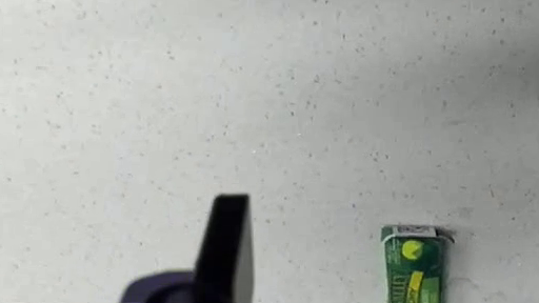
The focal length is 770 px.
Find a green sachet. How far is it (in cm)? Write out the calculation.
Location: (412, 243)
Edge pixels: (388, 299), (442, 299)
Apparent size = 442 - 388 = 54 px
Actual size: about 4.0 cm
Distance = focal length * actual size / apparent size = 770 * 4.0 / 54 = 57.0 cm
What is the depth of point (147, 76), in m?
0.530
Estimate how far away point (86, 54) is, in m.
0.527
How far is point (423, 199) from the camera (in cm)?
55.5
